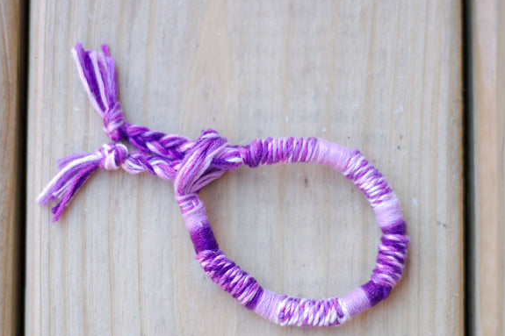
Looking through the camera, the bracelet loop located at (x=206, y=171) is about 24.1 centimetres away.
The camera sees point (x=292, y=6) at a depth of 25.0 centimetres.
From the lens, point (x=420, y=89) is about 24.9 centimetres away.
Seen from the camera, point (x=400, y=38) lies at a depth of 24.9 centimetres.
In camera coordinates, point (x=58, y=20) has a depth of 25.0 centimetres.
